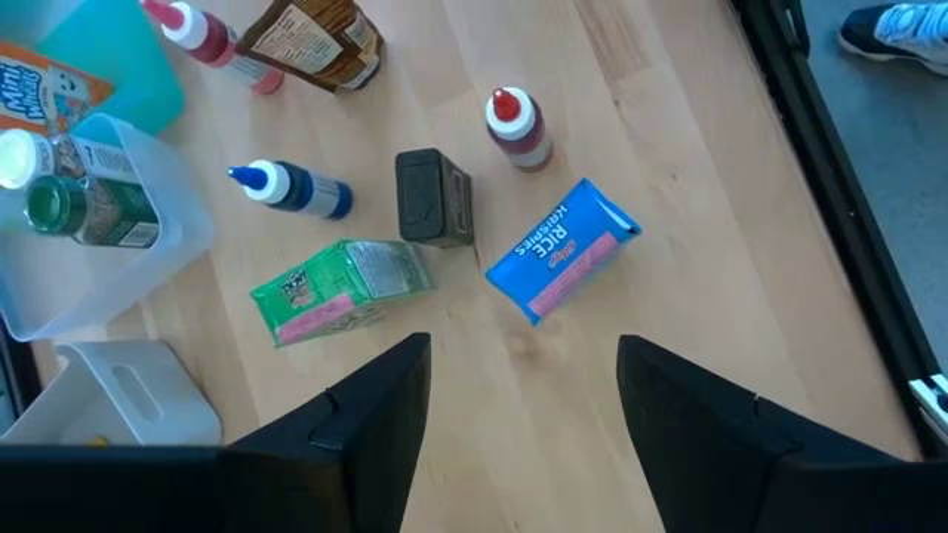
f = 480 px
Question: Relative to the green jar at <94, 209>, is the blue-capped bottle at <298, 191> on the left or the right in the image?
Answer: right

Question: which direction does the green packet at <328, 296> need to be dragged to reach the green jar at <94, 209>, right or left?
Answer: left

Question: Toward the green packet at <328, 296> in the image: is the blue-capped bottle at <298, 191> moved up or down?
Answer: down

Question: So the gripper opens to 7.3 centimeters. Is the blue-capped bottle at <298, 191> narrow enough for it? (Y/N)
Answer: Y

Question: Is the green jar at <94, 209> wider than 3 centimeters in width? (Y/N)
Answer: Y

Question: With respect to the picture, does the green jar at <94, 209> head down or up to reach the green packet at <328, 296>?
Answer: down

